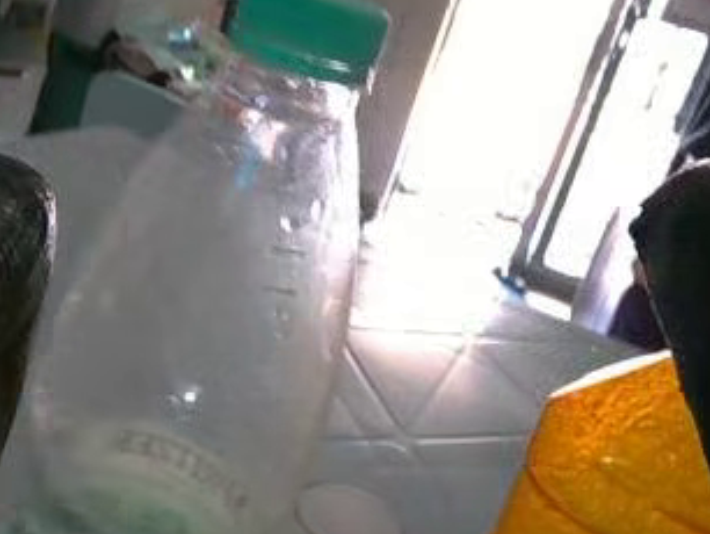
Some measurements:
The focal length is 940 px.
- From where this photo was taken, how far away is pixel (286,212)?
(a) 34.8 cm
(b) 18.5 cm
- (b) 18.5 cm
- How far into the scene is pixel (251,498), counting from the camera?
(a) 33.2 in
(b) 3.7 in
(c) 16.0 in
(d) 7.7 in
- (d) 7.7 in
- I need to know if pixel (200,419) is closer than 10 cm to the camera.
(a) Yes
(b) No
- (b) No
